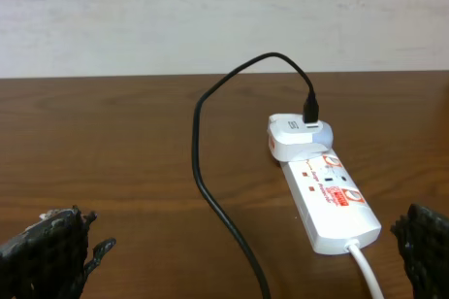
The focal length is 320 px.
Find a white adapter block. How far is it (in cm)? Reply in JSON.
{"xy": [340, 221], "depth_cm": 27.0}
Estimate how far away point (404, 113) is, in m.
0.497
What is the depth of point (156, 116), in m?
0.470
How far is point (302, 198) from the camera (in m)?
0.297
